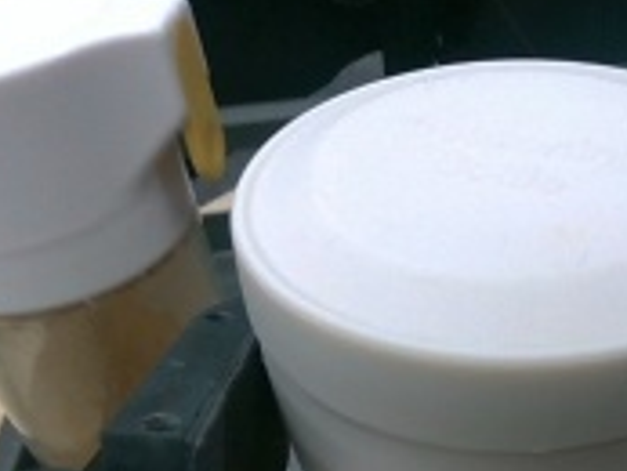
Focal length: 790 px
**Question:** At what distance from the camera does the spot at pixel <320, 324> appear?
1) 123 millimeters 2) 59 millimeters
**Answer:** 2)

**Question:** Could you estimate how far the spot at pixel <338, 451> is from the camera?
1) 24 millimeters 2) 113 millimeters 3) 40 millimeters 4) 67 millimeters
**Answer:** 4)

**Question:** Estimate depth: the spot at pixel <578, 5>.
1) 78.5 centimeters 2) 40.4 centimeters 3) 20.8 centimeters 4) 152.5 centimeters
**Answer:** 4)

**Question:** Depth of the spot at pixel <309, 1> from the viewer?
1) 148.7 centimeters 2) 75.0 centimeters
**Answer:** 1)

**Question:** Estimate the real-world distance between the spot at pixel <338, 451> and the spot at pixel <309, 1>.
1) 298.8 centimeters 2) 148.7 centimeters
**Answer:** 2)

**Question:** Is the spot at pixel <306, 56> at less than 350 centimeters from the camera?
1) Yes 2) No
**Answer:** 1)

